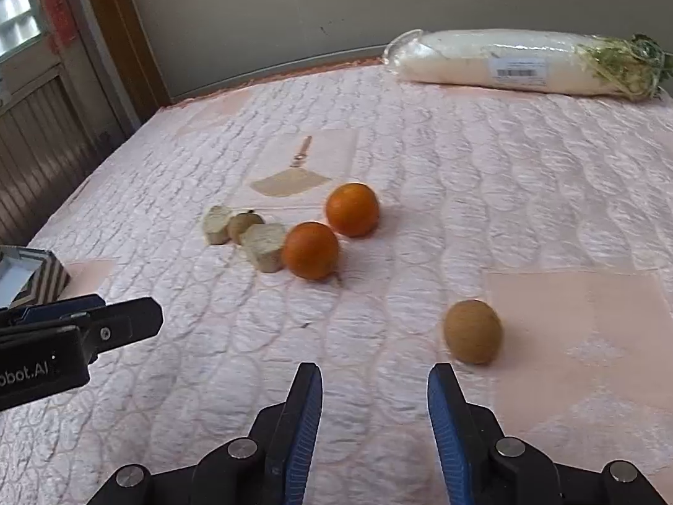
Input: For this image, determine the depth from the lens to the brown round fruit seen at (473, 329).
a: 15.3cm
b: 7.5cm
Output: a: 15.3cm
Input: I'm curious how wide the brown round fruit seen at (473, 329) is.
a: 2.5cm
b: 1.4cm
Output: a: 2.5cm
